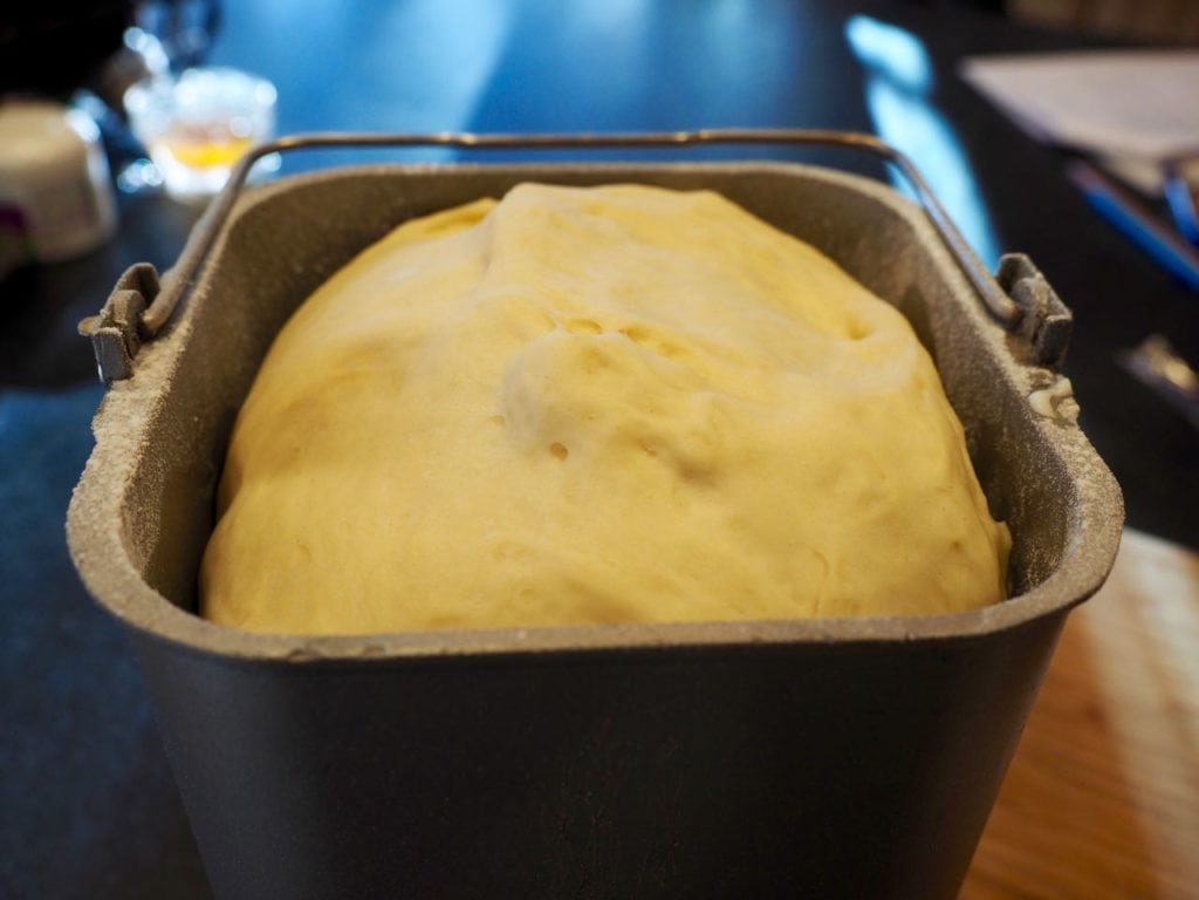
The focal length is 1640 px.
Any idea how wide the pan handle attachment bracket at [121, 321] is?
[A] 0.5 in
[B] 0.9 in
[A] 0.5 in
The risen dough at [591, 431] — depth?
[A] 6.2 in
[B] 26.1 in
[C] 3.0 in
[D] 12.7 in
[D] 12.7 in
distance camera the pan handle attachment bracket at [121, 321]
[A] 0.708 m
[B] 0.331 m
[B] 0.331 m
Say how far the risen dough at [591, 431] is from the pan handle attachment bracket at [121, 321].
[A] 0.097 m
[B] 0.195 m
[A] 0.097 m
